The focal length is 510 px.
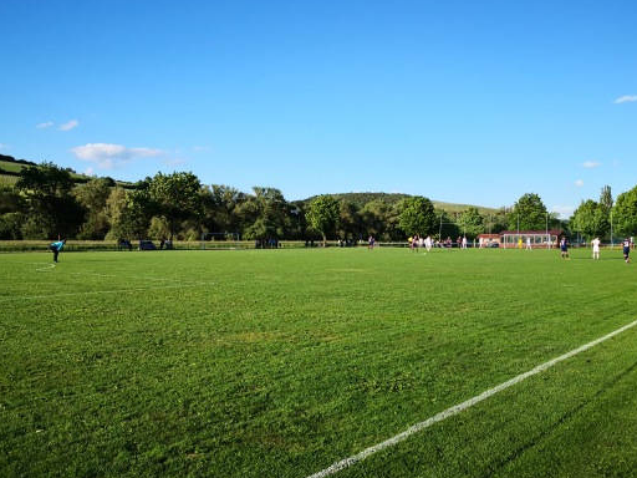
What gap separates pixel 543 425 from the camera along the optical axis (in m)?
4.79

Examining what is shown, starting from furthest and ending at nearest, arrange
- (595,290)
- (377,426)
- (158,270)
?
(158,270), (595,290), (377,426)

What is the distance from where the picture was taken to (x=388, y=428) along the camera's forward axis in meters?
4.70

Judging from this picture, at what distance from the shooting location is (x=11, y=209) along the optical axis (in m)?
75.8

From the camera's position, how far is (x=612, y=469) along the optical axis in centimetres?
391

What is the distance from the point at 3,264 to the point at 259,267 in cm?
1657

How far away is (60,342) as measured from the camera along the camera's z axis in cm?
858

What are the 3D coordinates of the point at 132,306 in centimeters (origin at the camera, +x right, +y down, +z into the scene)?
(-486, 178, 1321)

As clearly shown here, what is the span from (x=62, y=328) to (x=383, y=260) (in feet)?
102

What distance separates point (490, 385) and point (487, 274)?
62.0ft

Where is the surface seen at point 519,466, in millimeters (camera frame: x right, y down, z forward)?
(1592, 1801, 3955)

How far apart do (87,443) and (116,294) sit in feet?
40.9

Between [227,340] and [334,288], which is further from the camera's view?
[334,288]

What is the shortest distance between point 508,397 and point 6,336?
8.53 metres

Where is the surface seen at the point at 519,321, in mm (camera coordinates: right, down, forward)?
(4233, 1749, 10606)

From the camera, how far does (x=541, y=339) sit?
346 inches

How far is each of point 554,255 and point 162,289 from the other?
151ft

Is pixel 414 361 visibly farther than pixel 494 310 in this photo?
No

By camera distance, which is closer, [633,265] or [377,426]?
[377,426]

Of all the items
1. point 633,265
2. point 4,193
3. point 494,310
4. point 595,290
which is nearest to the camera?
point 494,310

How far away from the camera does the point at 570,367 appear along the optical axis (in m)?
6.90

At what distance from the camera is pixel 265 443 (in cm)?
442

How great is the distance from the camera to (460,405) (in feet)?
17.5
